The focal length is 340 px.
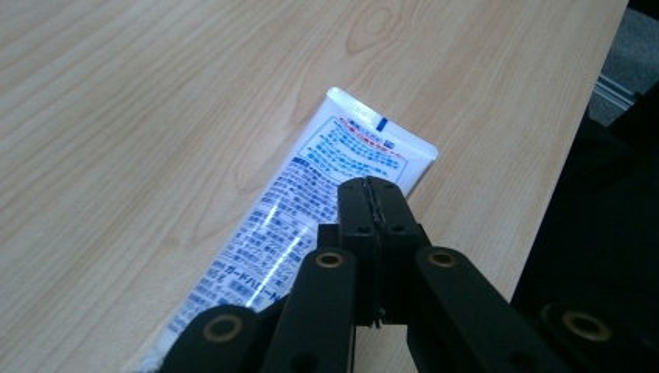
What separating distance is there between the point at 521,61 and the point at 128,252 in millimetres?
236

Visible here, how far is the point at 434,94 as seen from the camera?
18.7cm

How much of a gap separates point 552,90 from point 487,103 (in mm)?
47

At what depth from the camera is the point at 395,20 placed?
20.3 cm

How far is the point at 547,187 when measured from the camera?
0.576 feet

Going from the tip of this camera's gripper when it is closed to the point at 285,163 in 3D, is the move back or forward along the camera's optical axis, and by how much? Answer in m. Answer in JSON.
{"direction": "forward", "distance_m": 0.042}

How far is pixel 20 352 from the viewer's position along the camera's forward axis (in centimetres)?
11.8

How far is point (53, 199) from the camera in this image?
13.7cm

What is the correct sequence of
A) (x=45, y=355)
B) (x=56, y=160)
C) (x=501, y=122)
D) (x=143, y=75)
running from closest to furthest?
(x=45, y=355) → (x=56, y=160) → (x=143, y=75) → (x=501, y=122)

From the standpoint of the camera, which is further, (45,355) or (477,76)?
(477,76)

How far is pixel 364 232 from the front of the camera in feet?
0.27

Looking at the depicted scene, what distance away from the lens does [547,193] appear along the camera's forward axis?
0.17 metres

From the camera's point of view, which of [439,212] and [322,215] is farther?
[439,212]

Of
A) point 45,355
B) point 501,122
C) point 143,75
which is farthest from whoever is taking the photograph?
point 501,122

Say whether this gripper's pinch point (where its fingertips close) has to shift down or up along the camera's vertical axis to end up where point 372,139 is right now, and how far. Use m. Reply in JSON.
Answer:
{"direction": "up", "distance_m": 0.031}

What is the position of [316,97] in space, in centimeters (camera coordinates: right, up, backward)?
(-0.7, 4.6, -17.4)

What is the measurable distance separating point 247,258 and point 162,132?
0.07 meters

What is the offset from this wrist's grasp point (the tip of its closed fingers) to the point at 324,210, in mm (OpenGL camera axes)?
(-12, -3, -29)

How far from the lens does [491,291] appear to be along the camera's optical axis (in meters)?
0.06

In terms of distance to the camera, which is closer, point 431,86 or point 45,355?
point 45,355

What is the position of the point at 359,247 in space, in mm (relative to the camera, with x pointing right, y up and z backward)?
(7, -14, -79)

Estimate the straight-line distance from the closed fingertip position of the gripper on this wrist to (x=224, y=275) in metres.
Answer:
0.06

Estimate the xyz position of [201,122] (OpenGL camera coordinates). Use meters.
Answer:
(-0.061, 0.031, -0.159)

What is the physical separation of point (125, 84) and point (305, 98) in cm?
8.7

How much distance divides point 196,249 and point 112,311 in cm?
3.7

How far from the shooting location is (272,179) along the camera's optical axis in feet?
0.50

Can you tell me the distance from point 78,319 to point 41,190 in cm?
5.6
